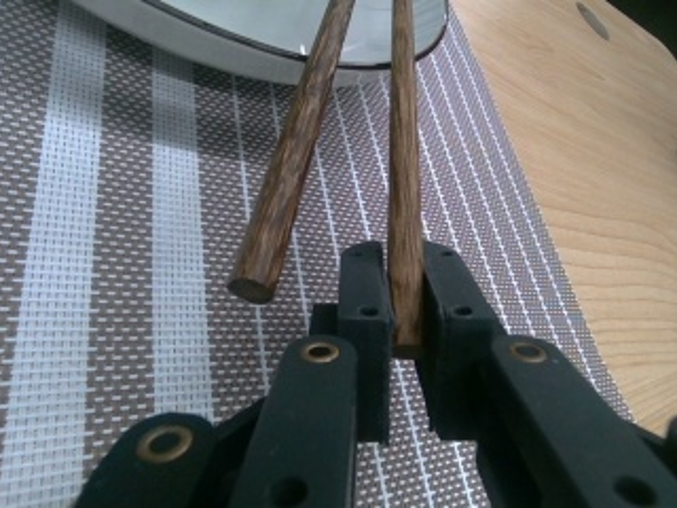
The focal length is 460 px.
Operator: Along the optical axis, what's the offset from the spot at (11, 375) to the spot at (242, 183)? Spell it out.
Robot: Four centimetres
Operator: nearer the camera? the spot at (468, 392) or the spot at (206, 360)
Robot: The spot at (468, 392)
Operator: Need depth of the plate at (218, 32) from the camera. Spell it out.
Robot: Ten centimetres
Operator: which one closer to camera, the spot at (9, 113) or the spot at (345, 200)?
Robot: The spot at (9, 113)
